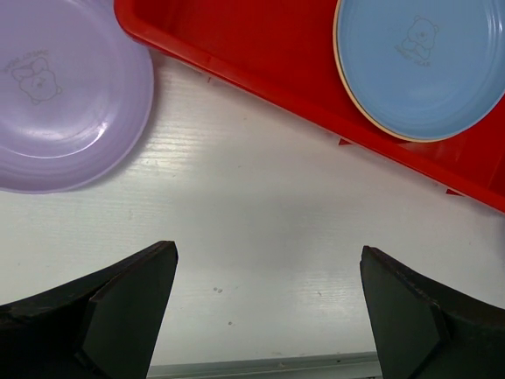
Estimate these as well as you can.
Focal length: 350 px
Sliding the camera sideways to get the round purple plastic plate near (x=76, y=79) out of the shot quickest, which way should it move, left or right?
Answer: right
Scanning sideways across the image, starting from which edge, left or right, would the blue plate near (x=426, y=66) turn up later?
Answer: left
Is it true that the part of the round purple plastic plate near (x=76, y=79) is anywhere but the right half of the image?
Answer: yes
